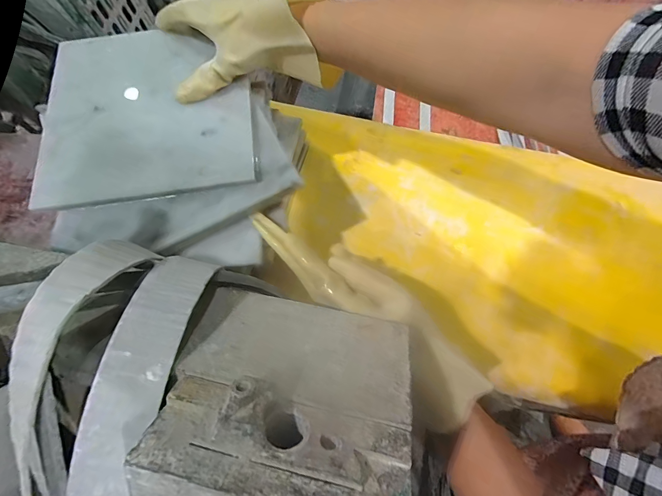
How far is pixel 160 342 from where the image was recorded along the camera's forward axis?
18.5cm

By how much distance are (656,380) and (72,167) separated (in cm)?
50.3

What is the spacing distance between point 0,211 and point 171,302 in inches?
19.31

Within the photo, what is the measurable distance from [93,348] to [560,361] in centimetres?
44.0

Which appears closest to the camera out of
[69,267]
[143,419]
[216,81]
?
[143,419]

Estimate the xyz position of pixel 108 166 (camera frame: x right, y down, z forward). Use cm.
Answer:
(-20.5, -7.5, 31.2)

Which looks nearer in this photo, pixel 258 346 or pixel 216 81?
pixel 258 346

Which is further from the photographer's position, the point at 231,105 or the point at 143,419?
the point at 231,105

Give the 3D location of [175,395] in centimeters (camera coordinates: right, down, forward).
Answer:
(-7.7, 7.3, 16.7)

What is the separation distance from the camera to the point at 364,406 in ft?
0.573

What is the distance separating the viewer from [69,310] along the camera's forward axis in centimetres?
17.1

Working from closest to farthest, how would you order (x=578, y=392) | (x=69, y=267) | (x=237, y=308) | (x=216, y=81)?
(x=69, y=267)
(x=237, y=308)
(x=216, y=81)
(x=578, y=392)

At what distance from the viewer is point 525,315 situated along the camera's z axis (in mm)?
401

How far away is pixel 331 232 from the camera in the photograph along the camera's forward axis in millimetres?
445

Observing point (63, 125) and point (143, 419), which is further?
point (63, 125)

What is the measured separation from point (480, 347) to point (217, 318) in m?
0.303

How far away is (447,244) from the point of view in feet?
1.433

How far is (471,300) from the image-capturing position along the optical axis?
0.407 m

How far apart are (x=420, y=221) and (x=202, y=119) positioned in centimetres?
28.8

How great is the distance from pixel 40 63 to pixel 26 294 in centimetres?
36.6

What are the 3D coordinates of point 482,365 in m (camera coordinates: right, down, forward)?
(0.170, 0.132, 0.380)

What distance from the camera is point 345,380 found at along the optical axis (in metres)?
0.187

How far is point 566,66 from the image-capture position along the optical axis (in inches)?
6.81
